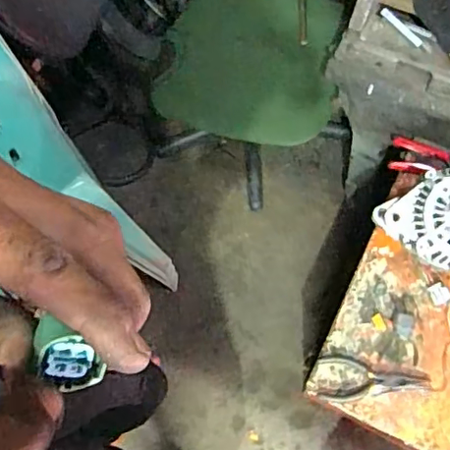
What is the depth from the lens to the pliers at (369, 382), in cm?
77.2
